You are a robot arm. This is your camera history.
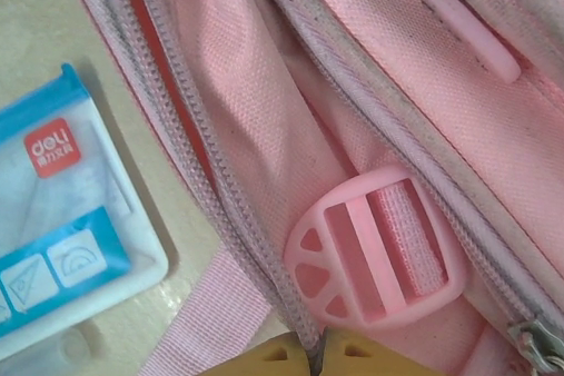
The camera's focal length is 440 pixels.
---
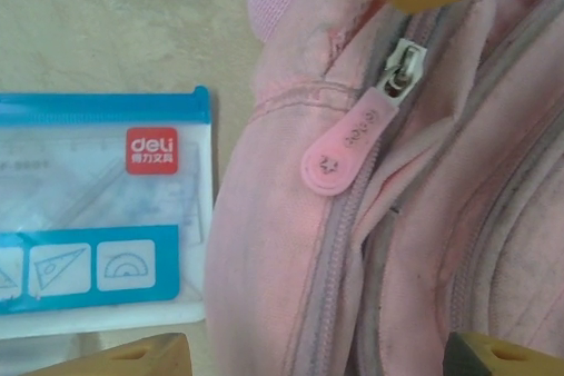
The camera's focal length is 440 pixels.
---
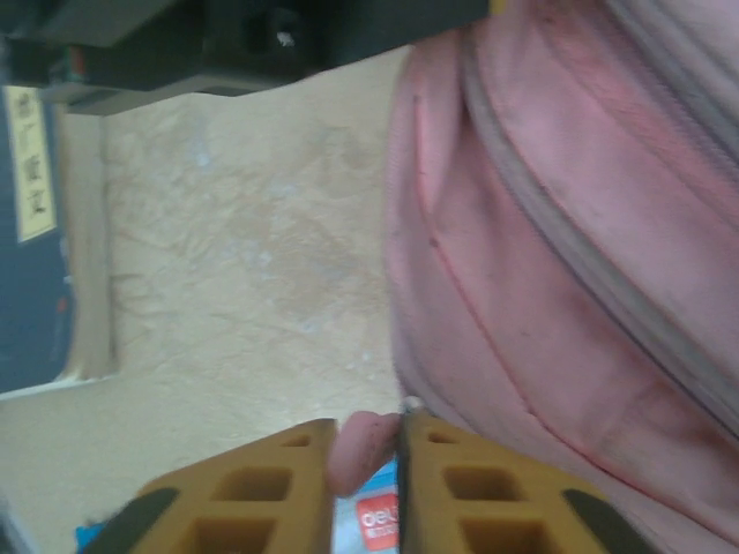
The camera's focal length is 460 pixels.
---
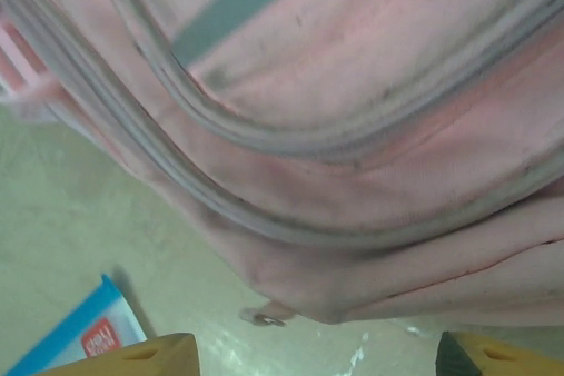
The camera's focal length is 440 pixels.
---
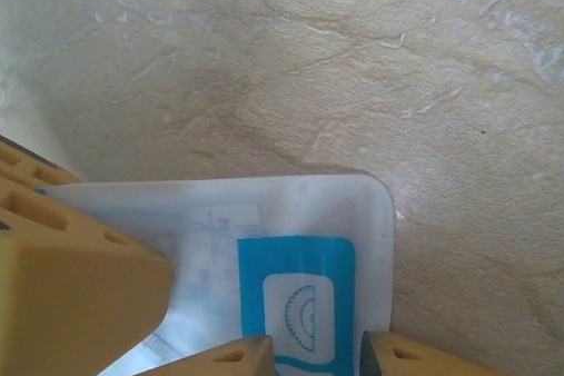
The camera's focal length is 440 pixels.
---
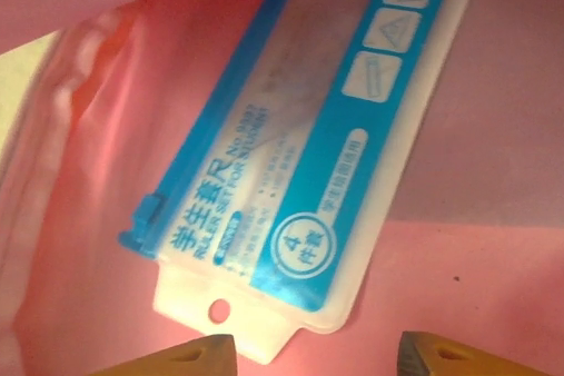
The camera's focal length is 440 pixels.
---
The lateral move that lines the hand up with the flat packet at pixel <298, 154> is 8 mm left.
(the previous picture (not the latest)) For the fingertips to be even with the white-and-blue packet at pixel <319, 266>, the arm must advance 6 mm.
